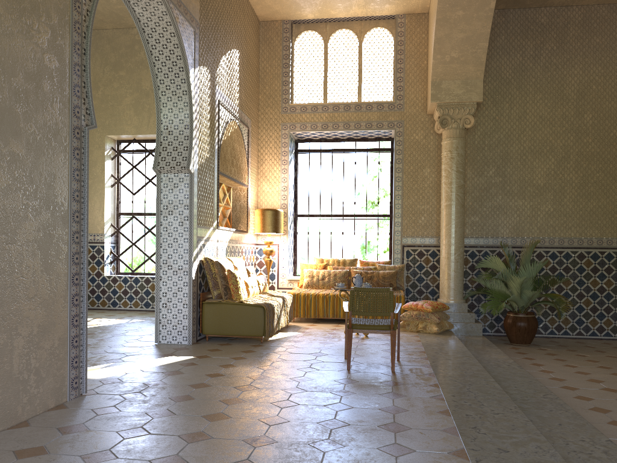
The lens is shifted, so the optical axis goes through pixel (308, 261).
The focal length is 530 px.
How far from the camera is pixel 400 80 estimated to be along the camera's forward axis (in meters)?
14.0

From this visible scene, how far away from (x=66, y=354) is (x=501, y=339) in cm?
1051

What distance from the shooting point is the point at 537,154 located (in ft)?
44.3

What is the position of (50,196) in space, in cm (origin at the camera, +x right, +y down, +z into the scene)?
(-270, -68, 559)

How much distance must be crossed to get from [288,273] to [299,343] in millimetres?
4801

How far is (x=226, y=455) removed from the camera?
4.41 meters

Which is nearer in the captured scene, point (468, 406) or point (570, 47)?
point (468, 406)

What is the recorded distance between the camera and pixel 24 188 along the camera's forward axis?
5179 mm

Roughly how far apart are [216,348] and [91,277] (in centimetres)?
754

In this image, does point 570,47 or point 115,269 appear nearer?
point 570,47

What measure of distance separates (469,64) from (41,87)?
9.95 metres

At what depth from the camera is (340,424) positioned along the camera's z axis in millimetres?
5258

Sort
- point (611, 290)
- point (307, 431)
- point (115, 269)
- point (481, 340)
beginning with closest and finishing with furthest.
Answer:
point (307, 431) < point (481, 340) < point (611, 290) < point (115, 269)

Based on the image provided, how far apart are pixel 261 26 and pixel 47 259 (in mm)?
11063

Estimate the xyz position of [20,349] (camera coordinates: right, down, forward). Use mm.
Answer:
(-2786, 856, 5155)

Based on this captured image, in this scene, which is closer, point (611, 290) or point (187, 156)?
point (187, 156)

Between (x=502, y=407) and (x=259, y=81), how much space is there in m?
11.3

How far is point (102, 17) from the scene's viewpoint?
1440 centimetres

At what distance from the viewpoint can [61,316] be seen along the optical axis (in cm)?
580

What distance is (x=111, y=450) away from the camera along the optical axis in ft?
14.8

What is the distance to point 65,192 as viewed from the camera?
585 centimetres

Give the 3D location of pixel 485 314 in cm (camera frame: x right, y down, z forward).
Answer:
(456, 138, 1375)

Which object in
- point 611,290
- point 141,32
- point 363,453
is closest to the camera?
point 363,453
